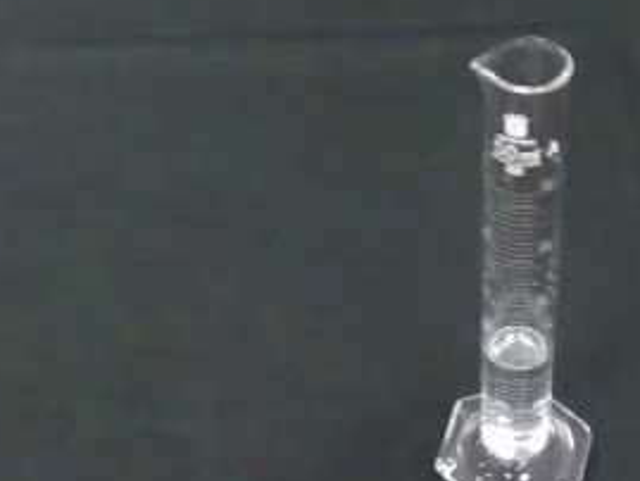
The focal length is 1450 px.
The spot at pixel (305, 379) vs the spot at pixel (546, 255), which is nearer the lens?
The spot at pixel (546, 255).
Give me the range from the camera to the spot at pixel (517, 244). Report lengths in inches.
19.0 inches.
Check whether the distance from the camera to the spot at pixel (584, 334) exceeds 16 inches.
Yes.
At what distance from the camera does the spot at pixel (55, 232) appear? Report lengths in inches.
27.1 inches.
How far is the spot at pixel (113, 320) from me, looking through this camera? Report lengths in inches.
25.5 inches.
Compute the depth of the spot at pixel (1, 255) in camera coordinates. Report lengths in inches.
26.7 inches.
